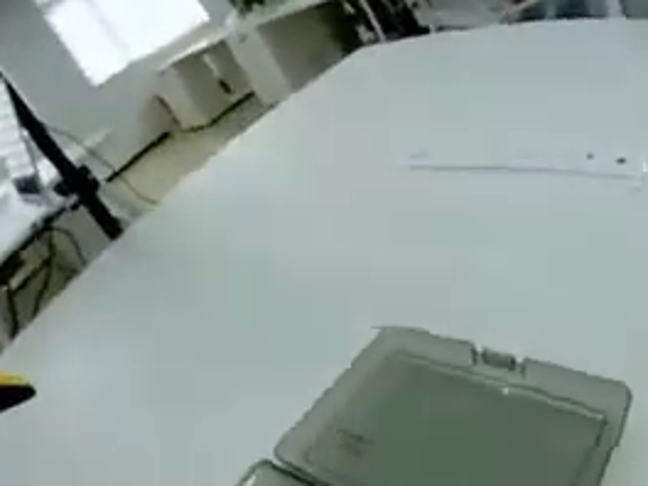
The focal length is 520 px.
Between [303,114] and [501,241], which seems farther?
[303,114]

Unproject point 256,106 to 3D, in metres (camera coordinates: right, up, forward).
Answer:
(-0.571, 1.242, 4.542)

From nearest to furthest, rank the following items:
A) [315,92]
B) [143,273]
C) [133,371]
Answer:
[133,371] → [143,273] → [315,92]

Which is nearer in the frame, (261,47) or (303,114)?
(303,114)

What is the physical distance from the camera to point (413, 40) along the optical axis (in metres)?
1.134

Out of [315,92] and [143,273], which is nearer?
[143,273]

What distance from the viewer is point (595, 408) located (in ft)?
0.736

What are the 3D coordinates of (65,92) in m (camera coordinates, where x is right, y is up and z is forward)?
(-2.423, 1.616, 4.513)

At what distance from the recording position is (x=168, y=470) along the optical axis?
1.115 ft

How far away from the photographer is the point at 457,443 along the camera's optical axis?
0.802 feet

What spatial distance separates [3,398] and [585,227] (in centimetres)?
42.2

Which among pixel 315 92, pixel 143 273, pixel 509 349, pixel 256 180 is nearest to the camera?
pixel 509 349

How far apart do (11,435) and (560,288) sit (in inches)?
22.16

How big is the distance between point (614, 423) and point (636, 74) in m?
0.572

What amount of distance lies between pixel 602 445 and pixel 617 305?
131mm

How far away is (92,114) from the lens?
184.74 inches

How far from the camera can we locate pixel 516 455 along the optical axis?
224 millimetres

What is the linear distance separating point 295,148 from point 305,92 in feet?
1.116

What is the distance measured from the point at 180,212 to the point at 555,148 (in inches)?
21.26

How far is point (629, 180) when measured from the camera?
409 mm

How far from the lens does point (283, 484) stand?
0.255 meters

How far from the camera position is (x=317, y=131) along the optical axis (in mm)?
819

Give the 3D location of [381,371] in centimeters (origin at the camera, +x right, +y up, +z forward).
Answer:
(3.5, -7.6, 30.3)
